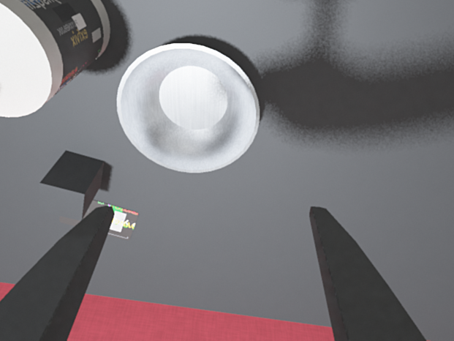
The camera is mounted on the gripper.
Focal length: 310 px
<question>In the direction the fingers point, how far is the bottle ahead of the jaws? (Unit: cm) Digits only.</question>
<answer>8.0</answer>
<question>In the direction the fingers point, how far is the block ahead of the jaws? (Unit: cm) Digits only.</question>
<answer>13.8</answer>
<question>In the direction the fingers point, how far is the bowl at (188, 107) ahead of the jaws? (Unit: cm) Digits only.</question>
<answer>18.3</answer>
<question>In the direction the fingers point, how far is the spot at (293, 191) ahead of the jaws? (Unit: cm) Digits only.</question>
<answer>18.5</answer>
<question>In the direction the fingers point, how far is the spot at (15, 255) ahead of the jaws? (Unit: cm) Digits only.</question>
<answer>17.7</answer>
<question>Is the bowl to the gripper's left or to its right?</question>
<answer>left</answer>
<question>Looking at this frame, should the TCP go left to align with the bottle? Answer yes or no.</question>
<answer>yes</answer>
